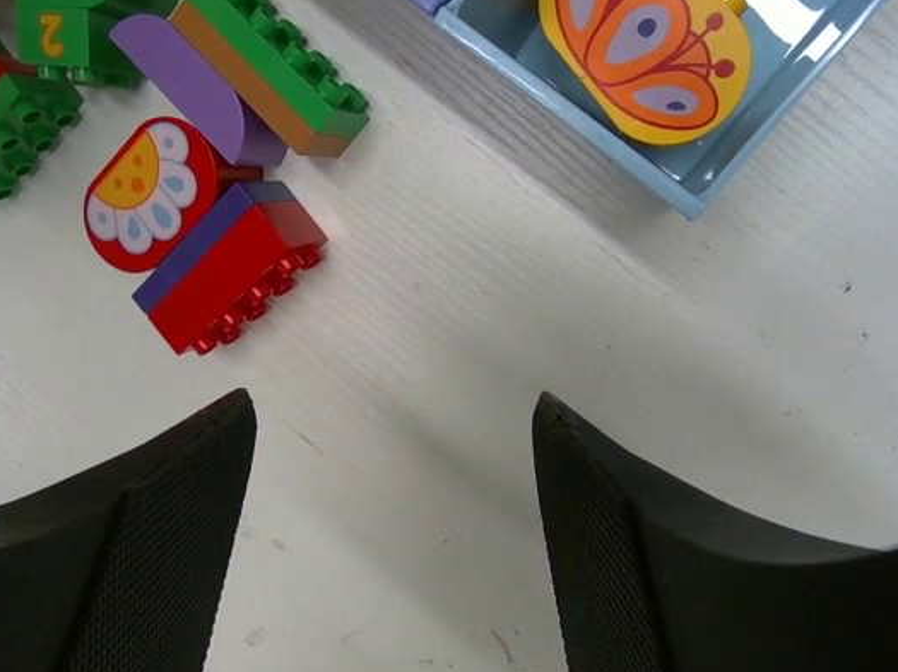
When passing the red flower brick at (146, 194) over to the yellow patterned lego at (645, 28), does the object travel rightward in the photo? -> yes
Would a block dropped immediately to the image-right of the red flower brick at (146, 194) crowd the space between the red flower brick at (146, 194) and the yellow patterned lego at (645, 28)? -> yes
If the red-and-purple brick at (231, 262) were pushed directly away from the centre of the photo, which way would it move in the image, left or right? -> left
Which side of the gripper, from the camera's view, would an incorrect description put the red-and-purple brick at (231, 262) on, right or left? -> right
